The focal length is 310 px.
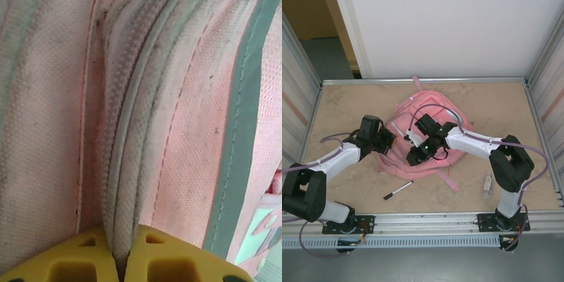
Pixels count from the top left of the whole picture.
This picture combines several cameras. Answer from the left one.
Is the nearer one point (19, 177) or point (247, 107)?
point (19, 177)

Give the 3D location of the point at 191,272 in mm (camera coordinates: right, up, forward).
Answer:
(11, -30, 72)

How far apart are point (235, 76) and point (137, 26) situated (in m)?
0.043

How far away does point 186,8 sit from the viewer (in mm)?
74

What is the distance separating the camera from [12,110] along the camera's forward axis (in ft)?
0.219

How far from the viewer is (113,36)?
75 millimetres

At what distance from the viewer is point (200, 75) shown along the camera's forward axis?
0.090 metres

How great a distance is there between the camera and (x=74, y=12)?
0.238ft

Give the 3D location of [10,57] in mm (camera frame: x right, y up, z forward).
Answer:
(-29, 18, 65)

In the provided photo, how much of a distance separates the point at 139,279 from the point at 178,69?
50 mm

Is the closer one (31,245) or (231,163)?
(31,245)

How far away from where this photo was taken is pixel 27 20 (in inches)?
2.58

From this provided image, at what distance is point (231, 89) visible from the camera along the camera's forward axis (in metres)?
0.102

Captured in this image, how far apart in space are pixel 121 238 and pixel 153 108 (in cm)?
3.2

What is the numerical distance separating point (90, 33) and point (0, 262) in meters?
0.060

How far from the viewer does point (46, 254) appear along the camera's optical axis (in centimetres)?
7.4
